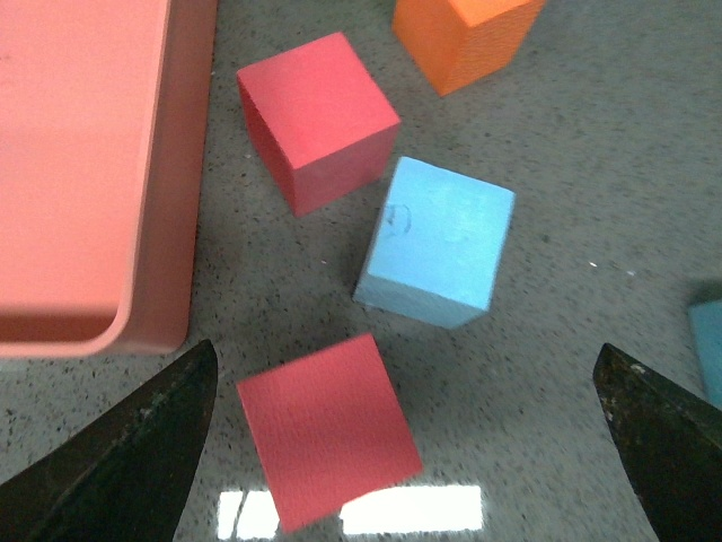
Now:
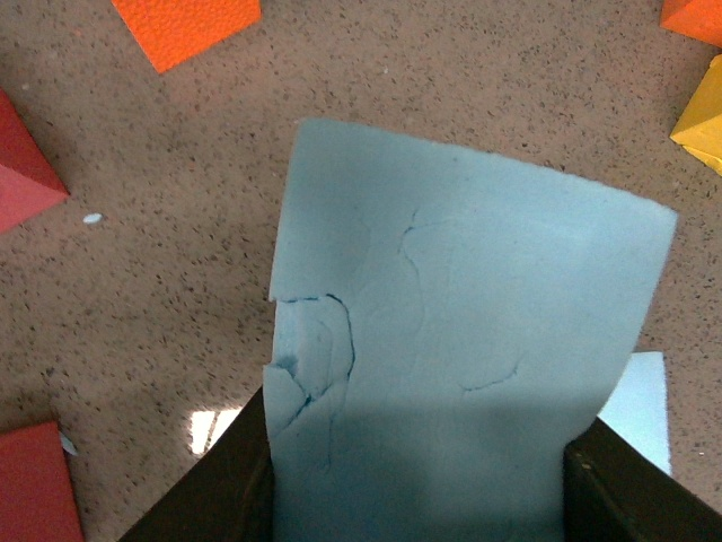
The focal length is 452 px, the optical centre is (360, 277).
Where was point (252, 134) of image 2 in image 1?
[507, 143]
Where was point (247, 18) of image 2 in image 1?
[501, 64]
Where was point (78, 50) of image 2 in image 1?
[386, 82]
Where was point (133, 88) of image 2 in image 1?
[424, 108]
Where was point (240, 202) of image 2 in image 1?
hidden
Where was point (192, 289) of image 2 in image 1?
hidden
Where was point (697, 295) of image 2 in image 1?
out of view
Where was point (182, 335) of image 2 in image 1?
hidden
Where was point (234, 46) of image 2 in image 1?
[488, 84]
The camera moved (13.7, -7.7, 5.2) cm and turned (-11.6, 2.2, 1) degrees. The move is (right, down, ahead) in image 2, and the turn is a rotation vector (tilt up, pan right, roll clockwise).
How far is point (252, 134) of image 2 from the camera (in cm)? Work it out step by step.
Same point in image 1: (507, 143)
Lens distortion: small
Without the rotation = (507, 143) rotated by (11.6, -2.2, -1) degrees = (496, 35)
Parallax in x = 496 − 252 = 244 px
Pixels from centre = 496 − 360 = 136 px
Depth = (focal length × move right − pixels from centre × move ahead) / parallax = (452 × 13.7 − 136 × 5.2) / 244 = (6192.4 − 707.2) / 244 = 5485.2 / 244 = 22.5 cm
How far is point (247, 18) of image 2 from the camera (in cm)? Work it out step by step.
Same point in image 1: (501, 64)
Lens distortion: small
Without the rotation = (501, 64) rotated by (11.6, -2.2, -1) degrees = (494, -61)
Parallax in x = 494 − 247 = 247 px
Pixels from centre = 494 − 360 = 134 px
Depth = (focal length × move right − pixels from centre × move ahead) / parallax = (452 × 13.7 − 134 × 5.2) / 247 = (6192.4 − 696.8) / 247 = 5495.6 / 247 = 22.2 cm
